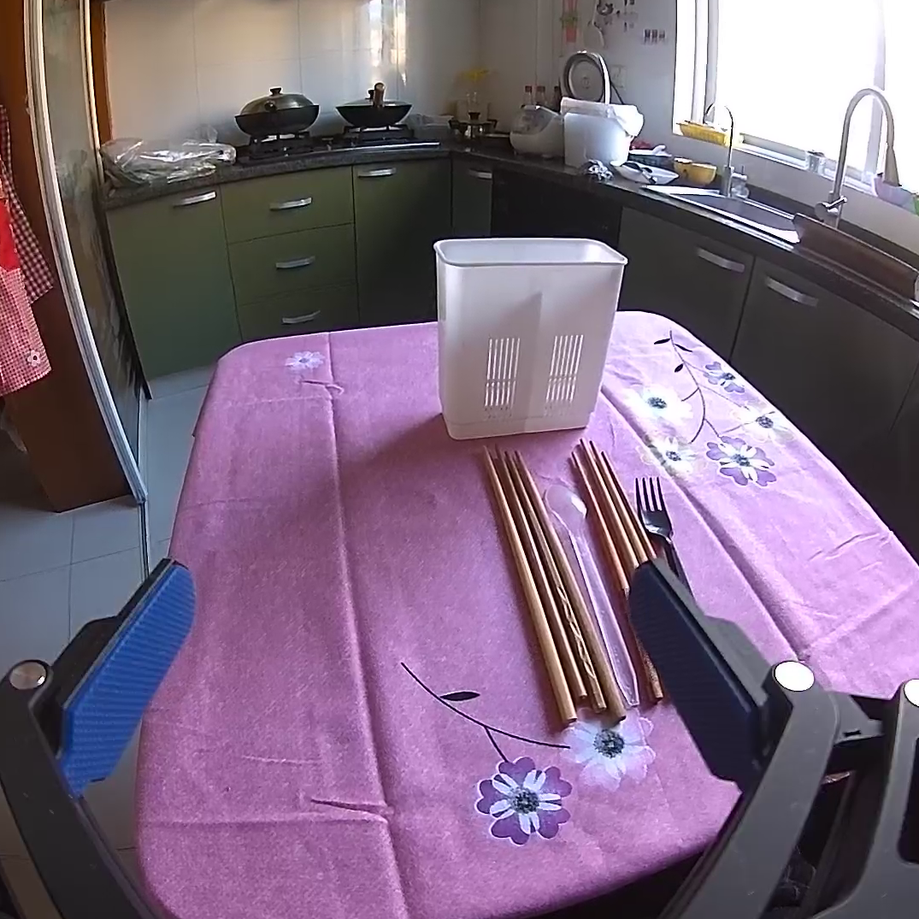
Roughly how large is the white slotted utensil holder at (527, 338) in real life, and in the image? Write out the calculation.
Physical size ≈ 16.6 cm
Edge pixels: (529, 239), (536, 433)
Size in pixels = sqrt((536 - 529)^2 + (433 - 239)^2) = 194 px
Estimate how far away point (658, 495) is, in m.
0.379
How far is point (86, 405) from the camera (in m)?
1.177
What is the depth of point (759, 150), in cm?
122.8
